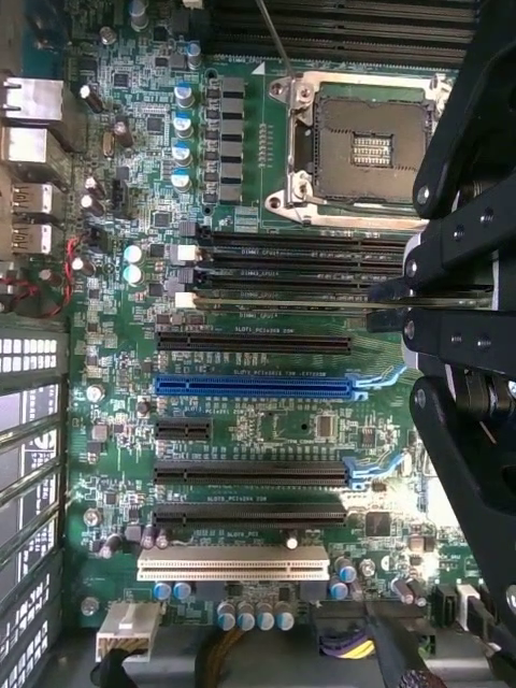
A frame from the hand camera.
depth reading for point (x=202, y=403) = 20 cm
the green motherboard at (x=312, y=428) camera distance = 20 cm
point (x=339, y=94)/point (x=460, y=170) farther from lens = point (x=339, y=94)
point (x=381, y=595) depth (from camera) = 20 cm
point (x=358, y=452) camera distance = 20 cm
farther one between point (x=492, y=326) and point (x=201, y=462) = point (x=201, y=462)
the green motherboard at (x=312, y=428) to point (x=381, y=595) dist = 9 cm
